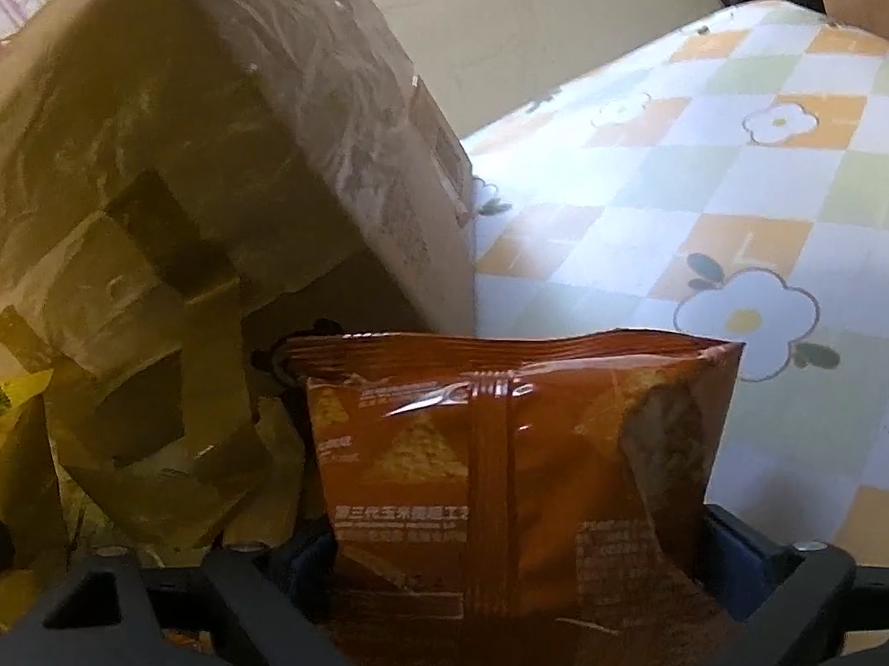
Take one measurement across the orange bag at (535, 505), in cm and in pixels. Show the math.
Actual size: about 7.4 cm
Edge pixels: (328, 508), (702, 504)
Size in the image = sqrt((702 - 328)^2 + (508 - 504)^2) = 374 px
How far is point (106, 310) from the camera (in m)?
0.219
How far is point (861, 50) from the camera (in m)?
0.316
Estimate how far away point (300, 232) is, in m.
0.206
